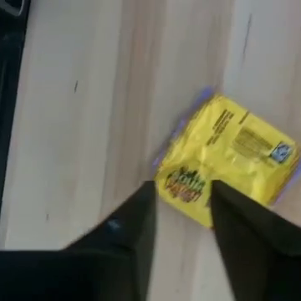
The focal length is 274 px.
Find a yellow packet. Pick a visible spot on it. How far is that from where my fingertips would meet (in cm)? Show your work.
Where the fingertips would meet: at (190, 195), depth ≈ 10.9 cm
Yellow packet: at (232, 163), depth ≈ 16.8 cm
Forward = object depth - fingertip depth = 16.8 - 10.9 = 5.9 cm
Right of the fingertips ≈ 3.2 cm
Down from the fingertips ≈ -0.9 cm
Total distance = sqrt(forward^2 + right^2 + down^2) = sqrt(5.9^2 + 3.2^2 + (-0.9)^2) = 6.8 cm
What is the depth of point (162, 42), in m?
0.179
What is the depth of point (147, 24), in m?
0.180
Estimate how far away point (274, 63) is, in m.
0.172
